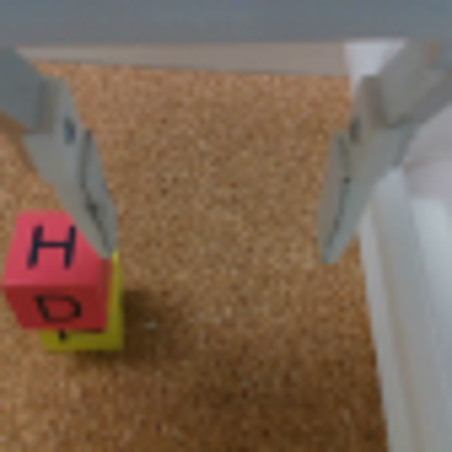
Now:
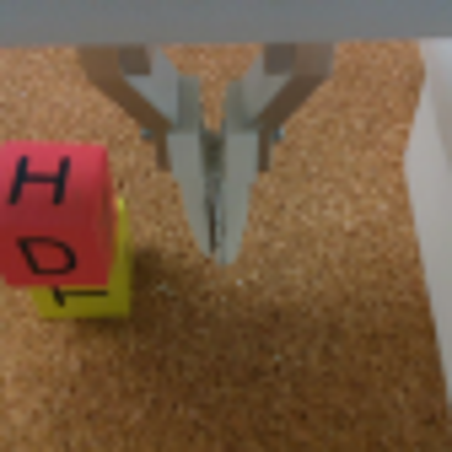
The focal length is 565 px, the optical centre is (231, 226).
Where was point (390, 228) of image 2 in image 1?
[342, 269]
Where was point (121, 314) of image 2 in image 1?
[115, 348]
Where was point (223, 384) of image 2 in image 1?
[200, 407]
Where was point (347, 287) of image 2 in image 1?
[305, 321]
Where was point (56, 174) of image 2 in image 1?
[66, 240]
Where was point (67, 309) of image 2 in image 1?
[68, 344]
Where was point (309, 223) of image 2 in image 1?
[275, 265]
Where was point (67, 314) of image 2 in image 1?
[68, 348]
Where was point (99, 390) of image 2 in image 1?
[97, 413]
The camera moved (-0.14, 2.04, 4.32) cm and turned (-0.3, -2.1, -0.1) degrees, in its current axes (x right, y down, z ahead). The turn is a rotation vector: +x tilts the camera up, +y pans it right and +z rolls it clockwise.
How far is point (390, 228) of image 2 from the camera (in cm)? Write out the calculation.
Match in image 1: (342, 269)
Lens distortion: small
Without the rotation = (342, 269) rotated by (0.3, 2.1, 0.1) degrees = (364, 267)
Shift in y = 267 − 228 = 39 px
Pixels from centre = 267 − 226 = 41 px
Depth = (focal length × move down − pixels from centre × move ahead) ÷ shift = (565 × 2.04 − 41 × 4.32) ÷ 39 = (1152.6 − 177.12) ÷ 39 = 975.48 ÷ 39 = 25.0 cm
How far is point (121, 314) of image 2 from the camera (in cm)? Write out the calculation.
Match in image 1: (115, 348)
Lens distortion: small
Without the rotation = (115, 348) rotated by (0.3, 2.1, 0.1) degrees = (136, 344)
Shift in y = 344 − 314 = 30 px
Pixels from centre = 344 − 226 = 118 px
Depth = (focal length × move down − pixels from centre × move ahead) ÷ shift = (565 × 2.04 − 118 × 4.32) ÷ 30 = (1152.6 − 509.76) ÷ 30 = 642.84 ÷ 30 = 21.4 cm
